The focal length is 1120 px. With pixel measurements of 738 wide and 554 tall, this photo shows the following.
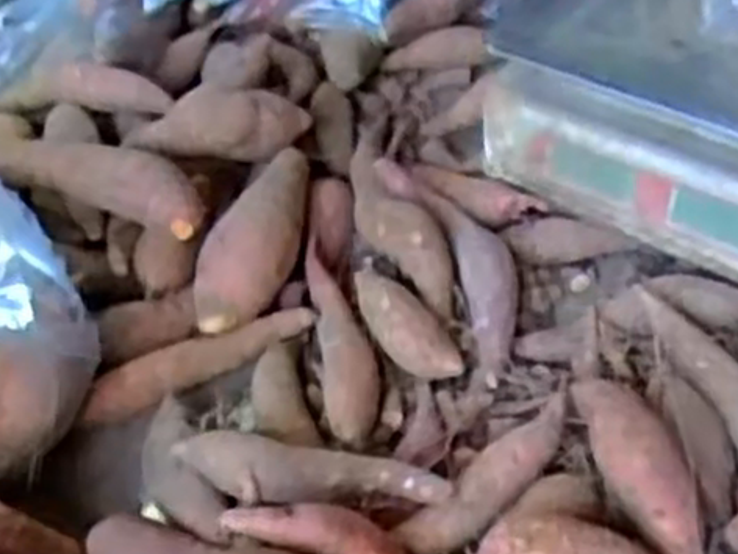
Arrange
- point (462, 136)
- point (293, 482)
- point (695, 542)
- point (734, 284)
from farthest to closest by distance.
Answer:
point (462, 136) > point (734, 284) > point (293, 482) > point (695, 542)

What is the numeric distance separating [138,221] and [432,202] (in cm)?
17.2

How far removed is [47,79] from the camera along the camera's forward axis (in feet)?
2.498

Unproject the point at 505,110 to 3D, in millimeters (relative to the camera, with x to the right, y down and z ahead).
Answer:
(81, -98, 662)

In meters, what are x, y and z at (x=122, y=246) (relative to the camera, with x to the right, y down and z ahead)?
(-0.143, -0.018, 0.659)

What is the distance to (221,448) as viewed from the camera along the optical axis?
1.766 feet

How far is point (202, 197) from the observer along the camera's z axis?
0.649 metres

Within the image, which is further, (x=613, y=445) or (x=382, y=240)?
(x=382, y=240)

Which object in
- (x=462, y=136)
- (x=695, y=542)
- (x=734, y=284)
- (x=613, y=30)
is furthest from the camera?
(x=462, y=136)

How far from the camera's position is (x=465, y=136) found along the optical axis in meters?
0.750

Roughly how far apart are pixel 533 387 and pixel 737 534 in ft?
0.478

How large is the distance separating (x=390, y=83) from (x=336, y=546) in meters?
0.408

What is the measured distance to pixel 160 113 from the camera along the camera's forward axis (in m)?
0.755

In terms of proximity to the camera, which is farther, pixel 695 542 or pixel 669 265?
pixel 669 265

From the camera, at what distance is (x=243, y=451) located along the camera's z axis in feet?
1.746

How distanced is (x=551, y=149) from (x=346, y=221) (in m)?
0.133

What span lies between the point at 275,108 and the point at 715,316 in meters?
0.296

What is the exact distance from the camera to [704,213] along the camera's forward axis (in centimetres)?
59.9

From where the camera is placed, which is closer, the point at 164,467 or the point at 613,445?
the point at 613,445

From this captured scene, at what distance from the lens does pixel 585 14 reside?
26.73 inches

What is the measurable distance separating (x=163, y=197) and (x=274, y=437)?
149 millimetres

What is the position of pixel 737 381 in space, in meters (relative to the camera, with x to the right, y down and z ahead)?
(0.178, 0.050, 0.536)

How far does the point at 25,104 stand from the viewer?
78.3cm
